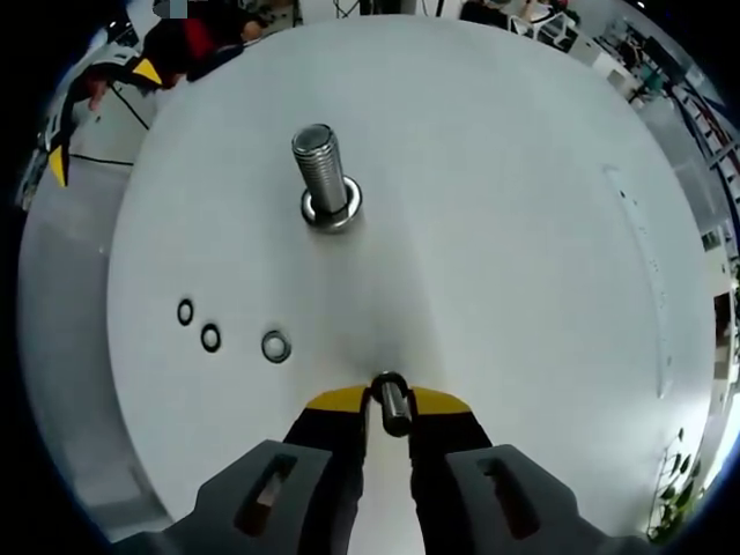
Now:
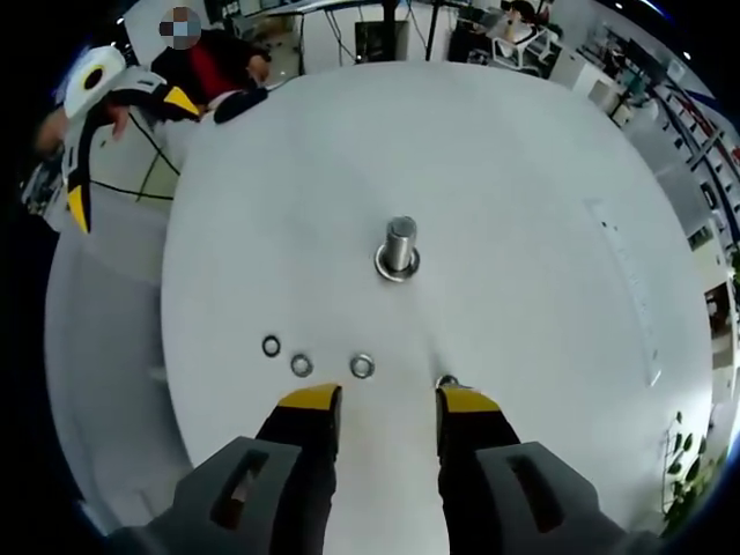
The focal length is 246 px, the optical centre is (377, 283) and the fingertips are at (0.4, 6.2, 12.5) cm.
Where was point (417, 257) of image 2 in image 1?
[360, 197]
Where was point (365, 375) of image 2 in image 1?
[280, 358]
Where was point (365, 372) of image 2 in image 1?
[279, 354]
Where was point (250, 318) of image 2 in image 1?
[179, 283]
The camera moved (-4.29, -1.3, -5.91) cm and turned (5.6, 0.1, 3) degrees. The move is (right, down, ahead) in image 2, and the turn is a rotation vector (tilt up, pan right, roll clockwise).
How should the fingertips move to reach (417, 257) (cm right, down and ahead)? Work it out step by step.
In image 1: (360, 197)
Lens distortion: small
Without the rotation = (360, 197) rotated by (-5.6, -0.1, -3) degrees = (356, 224)
Shift in x = 356 - 417 = -61 px
Pixels from centre = 356 - 377 = -21 px
Depth = (focal length * move right - pixels from centre * move ahead) / shift = (246 * (-4.29) - (-21) * (-5.91)) / (-61) = (-1055.34 - 124.11) / (-61) = -1179.45 / (-61) = 19.3 cm
Right of the camera = (x - centre x) * depth / focal length = (417 - 377) * 19.3 / 246 = 3.1 cm
Down from the camera = (y - centre y) * depth / focal length = (257 - 283) * 19.3 / 246 = -2.0 cm
From the fingertips = (right, down, depth) - fingertips = (3.1, -2.0, 19.3) - (0.4, 6.2, 12.5) = (2.7, -8.2, 6.8) cm
Would the fingertips close on that exact spot? no
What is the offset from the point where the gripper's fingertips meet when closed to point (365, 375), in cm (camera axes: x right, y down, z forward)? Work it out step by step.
In image 1: (280, 358)
Lens distortion: too large to triangulate
Depth: about 18.3 cm
Right of the camera: about -0.9 cm
Down from the camera: about 7.2 cm
From the fingertips = (right, down, depth) - fingertips = (-0.9, 7.2, 18.3) - (0.4, 6.2, 12.5) = (-1.3, 1.0, 5.8) cm
Would the fingertips close on that exact spot? no
